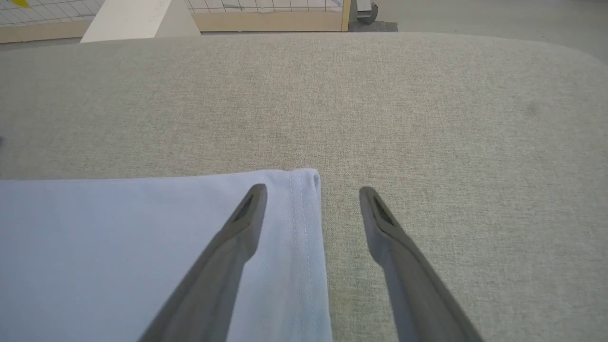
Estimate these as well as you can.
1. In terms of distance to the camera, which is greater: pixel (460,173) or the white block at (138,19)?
white block at (138,19)
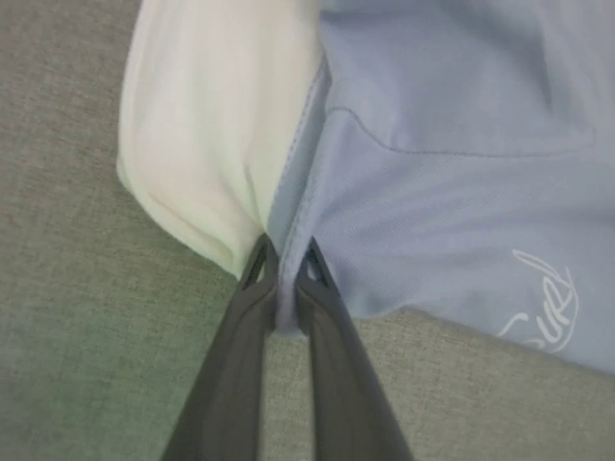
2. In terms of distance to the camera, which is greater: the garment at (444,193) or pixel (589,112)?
pixel (589,112)
